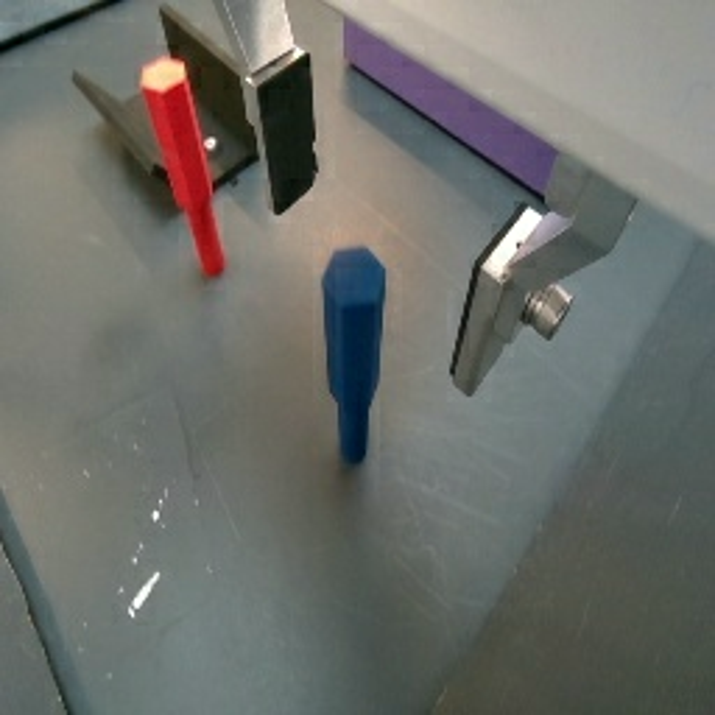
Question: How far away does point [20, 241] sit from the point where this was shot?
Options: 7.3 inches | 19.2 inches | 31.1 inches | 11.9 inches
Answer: 11.9 inches

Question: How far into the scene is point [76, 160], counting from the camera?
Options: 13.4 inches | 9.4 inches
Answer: 13.4 inches

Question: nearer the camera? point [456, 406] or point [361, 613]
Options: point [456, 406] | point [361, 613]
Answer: point [361, 613]

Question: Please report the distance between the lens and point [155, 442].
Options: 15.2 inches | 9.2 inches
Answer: 9.2 inches

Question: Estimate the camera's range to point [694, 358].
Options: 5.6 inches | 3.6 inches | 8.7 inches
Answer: 8.7 inches

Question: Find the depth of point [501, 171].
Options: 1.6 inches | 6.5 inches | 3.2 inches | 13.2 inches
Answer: 13.2 inches

